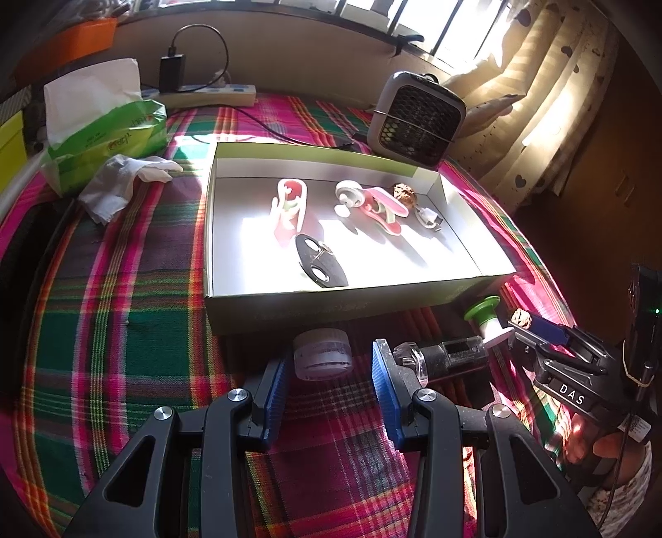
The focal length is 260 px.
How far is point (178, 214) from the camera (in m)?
0.16
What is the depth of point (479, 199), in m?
0.37
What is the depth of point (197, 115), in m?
0.27
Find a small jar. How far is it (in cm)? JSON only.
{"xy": [323, 354], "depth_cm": 10.6}
